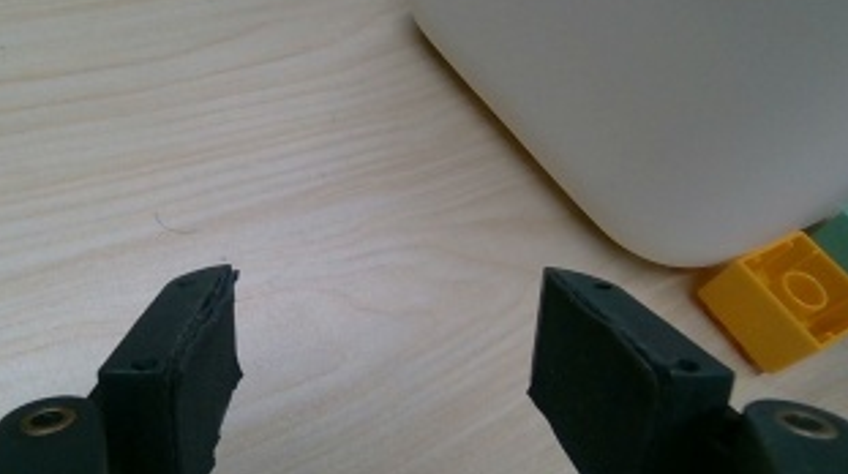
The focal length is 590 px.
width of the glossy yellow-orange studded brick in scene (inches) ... 1.5
